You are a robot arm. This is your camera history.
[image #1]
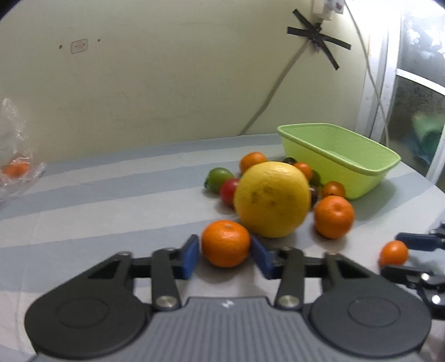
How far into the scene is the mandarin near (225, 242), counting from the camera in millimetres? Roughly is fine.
127 mm.
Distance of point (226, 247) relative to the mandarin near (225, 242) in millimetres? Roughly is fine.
3 mm.
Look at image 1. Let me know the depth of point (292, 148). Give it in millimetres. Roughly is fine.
281 mm.
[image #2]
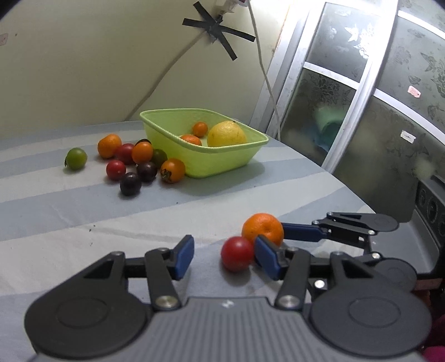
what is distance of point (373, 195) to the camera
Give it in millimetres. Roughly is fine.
464 mm.
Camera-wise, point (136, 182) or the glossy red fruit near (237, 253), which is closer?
The glossy red fruit near (237, 253).
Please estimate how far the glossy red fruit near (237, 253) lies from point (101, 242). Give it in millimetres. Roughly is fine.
119 mm.
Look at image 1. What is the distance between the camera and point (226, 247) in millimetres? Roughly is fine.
126 mm.
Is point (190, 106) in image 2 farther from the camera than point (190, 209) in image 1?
Yes.
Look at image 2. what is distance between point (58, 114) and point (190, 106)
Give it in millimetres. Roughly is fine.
347 mm.
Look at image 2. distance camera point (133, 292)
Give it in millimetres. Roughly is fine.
129 mm.
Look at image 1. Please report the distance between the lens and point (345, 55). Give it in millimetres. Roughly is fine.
433 mm.
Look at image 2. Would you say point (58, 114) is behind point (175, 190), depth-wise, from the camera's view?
Yes.
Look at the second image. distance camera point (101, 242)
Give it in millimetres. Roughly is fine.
156 mm.
